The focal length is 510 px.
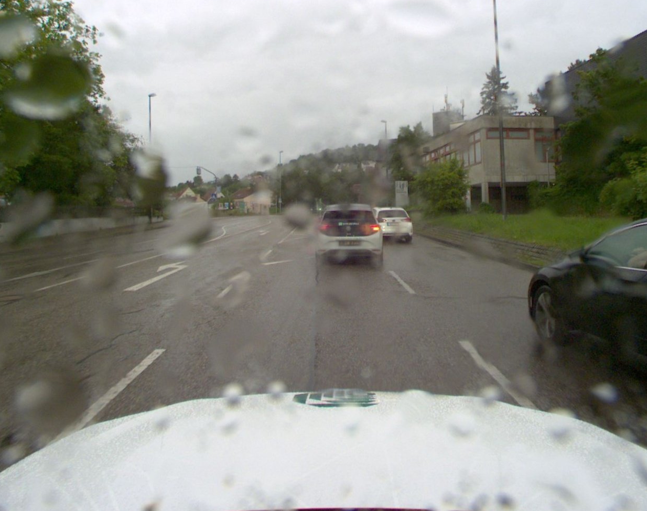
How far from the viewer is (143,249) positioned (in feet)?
63.1

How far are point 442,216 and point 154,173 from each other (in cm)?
2268

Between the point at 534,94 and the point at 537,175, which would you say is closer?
the point at 537,175

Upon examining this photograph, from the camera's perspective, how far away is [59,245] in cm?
2237

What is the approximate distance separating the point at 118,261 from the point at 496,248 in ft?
36.2

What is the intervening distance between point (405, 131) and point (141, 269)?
155ft

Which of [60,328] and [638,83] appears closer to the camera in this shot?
[60,328]

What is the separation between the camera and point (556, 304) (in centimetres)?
538

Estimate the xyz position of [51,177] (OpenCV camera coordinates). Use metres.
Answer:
(-14.44, -4.12, 26.80)

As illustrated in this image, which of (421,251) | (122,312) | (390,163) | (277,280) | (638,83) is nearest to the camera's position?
(122,312)

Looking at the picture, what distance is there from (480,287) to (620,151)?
704 inches

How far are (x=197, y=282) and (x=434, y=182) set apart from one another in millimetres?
19766

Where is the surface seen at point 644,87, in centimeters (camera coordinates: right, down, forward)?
(1462, -755, 2235)

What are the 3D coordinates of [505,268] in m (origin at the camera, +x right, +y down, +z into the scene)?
(4.15, 0.27, 11.66)

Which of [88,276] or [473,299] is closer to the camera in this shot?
[473,299]

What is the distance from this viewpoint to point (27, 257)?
17.4 m

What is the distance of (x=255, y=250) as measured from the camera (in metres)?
17.1

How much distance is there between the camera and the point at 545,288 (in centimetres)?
550

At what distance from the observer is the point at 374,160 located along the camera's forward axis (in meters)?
70.6

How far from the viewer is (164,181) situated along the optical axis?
3959 cm

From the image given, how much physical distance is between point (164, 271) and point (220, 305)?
176 inches

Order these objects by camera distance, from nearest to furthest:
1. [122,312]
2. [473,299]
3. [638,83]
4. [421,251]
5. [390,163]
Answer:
[122,312] < [473,299] < [421,251] < [638,83] < [390,163]

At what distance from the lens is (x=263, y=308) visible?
7.63 m
